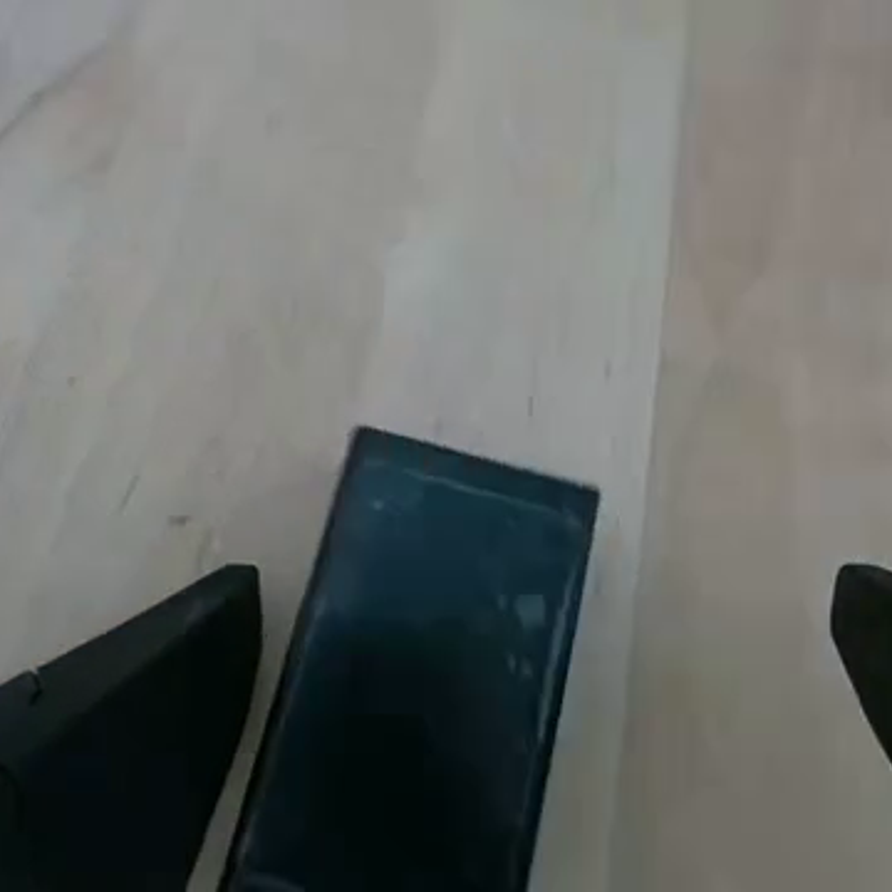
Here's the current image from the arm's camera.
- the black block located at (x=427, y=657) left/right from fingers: left by 0.6 inches
